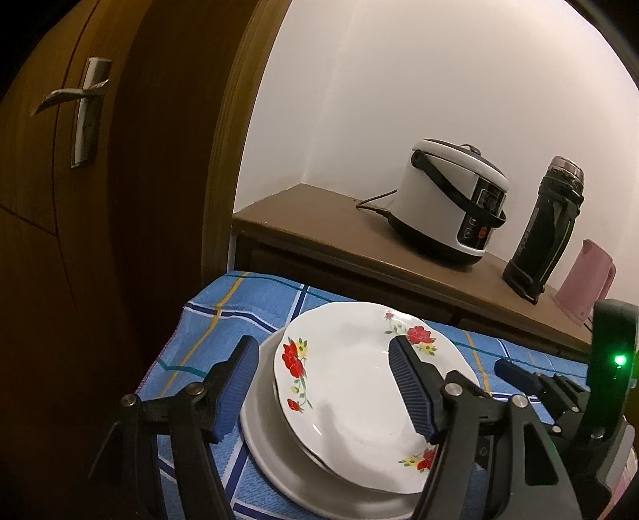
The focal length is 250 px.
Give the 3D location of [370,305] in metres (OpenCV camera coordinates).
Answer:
(0.048, 0.029, 0.236)

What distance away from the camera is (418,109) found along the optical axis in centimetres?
52.4

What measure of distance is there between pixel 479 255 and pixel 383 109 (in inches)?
18.15

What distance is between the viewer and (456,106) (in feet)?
1.616

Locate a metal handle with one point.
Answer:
(80, 104)

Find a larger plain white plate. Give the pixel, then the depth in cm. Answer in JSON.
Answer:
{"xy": [260, 436], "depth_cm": 13.1}

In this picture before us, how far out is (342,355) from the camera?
0.204 m

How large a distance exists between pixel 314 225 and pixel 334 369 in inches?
9.52

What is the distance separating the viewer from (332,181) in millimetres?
665

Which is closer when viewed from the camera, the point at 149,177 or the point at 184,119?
the point at 184,119

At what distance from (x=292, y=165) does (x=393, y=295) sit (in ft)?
1.223

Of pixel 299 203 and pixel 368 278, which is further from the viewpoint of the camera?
pixel 299 203

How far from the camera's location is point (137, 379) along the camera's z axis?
0.427 meters

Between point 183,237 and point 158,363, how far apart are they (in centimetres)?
15.1

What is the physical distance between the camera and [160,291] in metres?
0.311

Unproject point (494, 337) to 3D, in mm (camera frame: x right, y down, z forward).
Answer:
(300, 107, 343)

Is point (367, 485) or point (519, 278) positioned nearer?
point (367, 485)

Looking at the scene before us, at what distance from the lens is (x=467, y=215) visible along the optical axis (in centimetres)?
33.4

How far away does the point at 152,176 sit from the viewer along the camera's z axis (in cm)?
23.0
